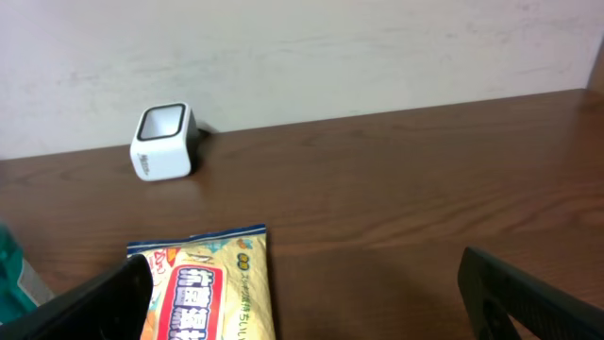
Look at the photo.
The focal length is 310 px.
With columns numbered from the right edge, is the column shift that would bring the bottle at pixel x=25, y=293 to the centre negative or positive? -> negative
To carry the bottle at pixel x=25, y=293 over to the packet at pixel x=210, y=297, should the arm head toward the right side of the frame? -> yes
